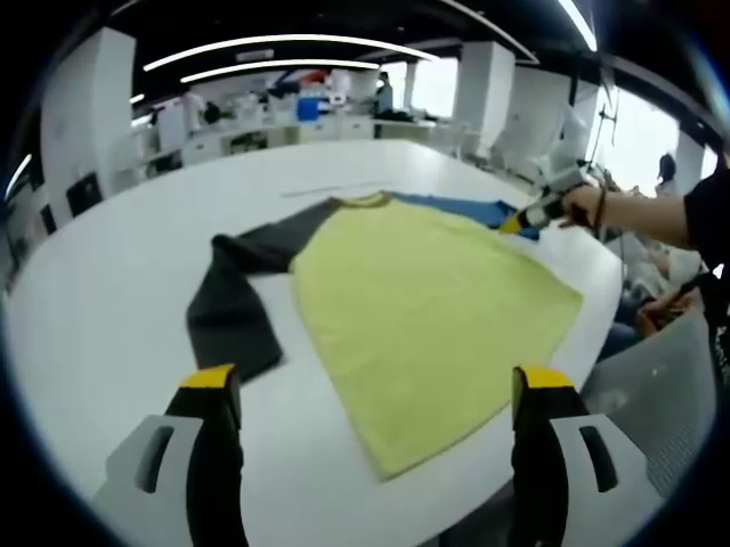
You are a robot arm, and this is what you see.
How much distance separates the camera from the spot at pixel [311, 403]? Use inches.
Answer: Around 6.5 inches.
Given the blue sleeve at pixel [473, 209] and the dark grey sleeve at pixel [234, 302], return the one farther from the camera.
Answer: The blue sleeve.
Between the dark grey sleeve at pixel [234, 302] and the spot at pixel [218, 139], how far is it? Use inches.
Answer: Around 86.5 inches.
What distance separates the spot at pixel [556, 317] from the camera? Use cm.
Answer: Around 25.1 centimetres.
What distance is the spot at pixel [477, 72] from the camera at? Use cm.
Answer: Around 291.5 centimetres.
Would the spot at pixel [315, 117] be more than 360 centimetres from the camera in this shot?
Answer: No.
